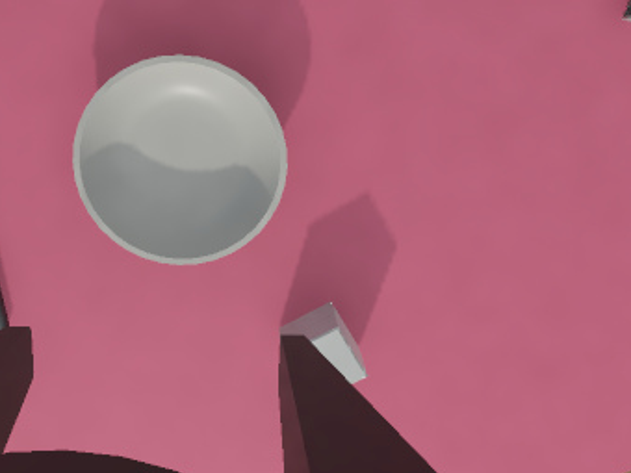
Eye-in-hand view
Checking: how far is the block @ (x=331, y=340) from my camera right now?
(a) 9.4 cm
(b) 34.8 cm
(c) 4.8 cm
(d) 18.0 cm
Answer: (b)
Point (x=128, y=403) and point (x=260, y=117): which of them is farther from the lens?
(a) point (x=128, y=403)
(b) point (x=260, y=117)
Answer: (a)
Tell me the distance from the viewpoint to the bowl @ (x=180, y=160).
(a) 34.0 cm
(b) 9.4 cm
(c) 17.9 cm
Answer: (a)
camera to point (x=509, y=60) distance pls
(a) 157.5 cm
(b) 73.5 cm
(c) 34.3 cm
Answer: (c)
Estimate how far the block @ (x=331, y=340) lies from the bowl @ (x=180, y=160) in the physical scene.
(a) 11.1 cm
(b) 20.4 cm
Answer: (a)
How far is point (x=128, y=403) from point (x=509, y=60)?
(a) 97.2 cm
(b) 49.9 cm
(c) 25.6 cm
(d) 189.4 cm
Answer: (c)
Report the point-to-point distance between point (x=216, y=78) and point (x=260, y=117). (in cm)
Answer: 2.6 cm.
